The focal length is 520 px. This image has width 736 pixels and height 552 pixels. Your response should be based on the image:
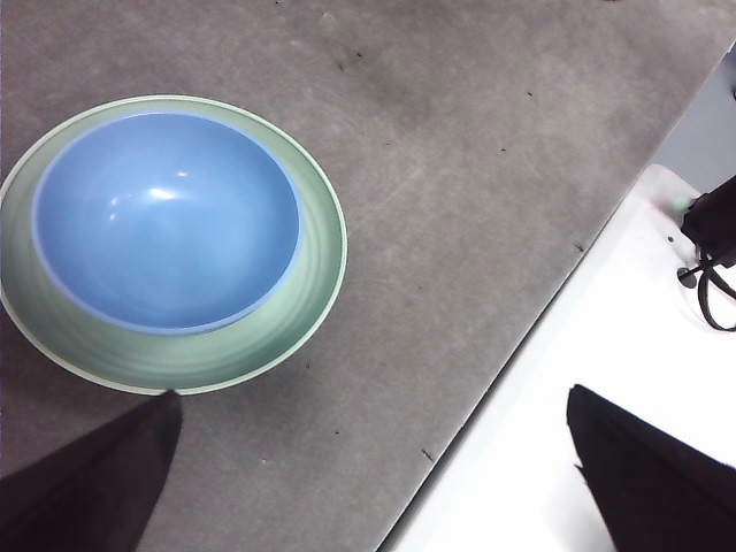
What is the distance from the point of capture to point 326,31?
44.5cm

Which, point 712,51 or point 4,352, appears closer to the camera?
point 4,352

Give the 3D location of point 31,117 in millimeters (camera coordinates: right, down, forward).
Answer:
(-227, -104, 344)

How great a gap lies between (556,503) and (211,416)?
0.734 feet

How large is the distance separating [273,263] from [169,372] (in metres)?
0.086

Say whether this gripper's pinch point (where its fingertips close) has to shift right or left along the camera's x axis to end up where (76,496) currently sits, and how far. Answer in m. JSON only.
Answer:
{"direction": "left", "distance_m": 0.050}

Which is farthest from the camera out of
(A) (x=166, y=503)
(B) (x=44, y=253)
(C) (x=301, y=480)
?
(C) (x=301, y=480)

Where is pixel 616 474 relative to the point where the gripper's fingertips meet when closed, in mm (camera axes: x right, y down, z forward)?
(45, 8, -23)

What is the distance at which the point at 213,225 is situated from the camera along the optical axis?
33.8 centimetres

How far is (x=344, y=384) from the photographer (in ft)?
1.084

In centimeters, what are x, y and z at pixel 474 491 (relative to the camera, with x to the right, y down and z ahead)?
(6.1, 13.4, 32.6)

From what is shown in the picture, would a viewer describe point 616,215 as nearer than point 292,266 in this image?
No

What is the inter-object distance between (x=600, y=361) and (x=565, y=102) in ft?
0.830

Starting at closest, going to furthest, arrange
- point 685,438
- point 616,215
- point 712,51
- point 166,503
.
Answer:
point 166,503 < point 685,438 < point 616,215 < point 712,51

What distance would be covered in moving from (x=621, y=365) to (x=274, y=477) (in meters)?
0.267

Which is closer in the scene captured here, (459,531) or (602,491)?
(602,491)

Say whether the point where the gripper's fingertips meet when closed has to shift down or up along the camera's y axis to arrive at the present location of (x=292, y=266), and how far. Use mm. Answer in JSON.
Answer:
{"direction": "up", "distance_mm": 36}

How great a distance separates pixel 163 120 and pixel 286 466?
0.697 feet

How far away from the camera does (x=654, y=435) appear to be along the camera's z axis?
9.5 centimetres

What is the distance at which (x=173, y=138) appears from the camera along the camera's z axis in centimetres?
31.5

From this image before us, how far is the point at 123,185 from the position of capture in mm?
315

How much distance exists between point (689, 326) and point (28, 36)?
54.8 centimetres

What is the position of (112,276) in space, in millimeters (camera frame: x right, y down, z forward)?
(-154, 0, 305)

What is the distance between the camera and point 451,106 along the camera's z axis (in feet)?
1.488

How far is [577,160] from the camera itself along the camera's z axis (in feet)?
1.547

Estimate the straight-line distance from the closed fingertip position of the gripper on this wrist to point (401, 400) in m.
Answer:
0.219

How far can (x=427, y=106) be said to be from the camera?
1.459ft
